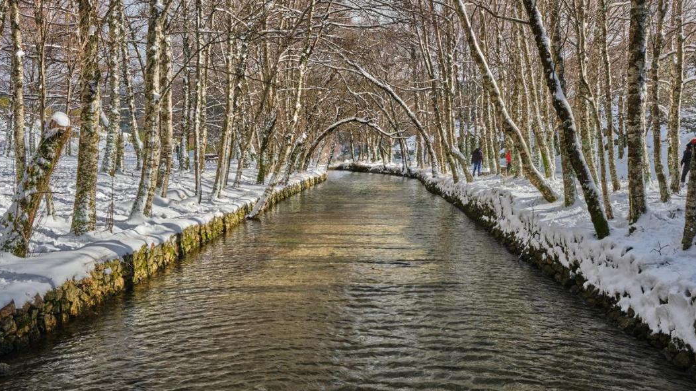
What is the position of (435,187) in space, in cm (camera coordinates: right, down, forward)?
(458, -40, 2663)

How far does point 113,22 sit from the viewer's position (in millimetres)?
10818

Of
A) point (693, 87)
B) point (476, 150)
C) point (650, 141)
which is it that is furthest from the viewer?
point (650, 141)

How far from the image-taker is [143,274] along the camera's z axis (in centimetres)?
888

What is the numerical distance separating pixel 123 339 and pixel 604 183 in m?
8.37

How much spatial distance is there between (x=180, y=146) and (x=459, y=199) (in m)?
17.5

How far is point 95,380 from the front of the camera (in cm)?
503

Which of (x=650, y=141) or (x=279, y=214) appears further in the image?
(x=650, y=141)

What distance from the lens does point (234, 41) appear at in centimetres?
1531

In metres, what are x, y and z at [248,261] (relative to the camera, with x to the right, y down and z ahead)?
(-1.99, 1.34, 10.34)

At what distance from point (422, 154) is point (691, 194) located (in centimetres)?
3577

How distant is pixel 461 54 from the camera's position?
32.6 meters

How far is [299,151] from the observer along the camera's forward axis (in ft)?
78.1

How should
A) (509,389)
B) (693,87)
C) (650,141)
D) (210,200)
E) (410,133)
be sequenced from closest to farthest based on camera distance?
1. (509,389)
2. (210,200)
3. (693,87)
4. (650,141)
5. (410,133)

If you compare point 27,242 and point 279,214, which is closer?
point 27,242

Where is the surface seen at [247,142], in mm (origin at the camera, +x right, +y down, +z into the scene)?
(-4151, -2178, 21248)

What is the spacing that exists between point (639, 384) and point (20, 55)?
1122 centimetres

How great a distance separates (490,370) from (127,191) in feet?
46.1

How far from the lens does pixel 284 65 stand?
85.0 ft

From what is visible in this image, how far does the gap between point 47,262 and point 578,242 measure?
7.81m

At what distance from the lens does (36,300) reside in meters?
5.83

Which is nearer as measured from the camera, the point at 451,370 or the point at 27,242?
the point at 451,370

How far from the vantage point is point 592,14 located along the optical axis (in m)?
19.7
